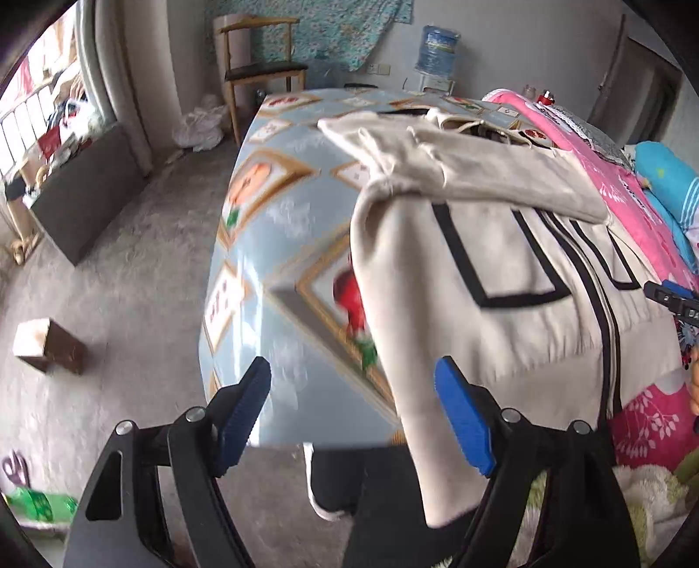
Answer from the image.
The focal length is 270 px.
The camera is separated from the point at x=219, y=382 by 7.2 in.
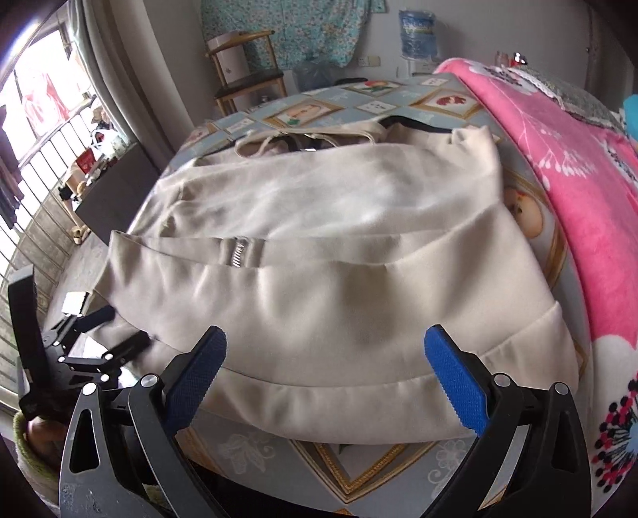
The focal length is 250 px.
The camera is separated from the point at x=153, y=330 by 7.1 in.
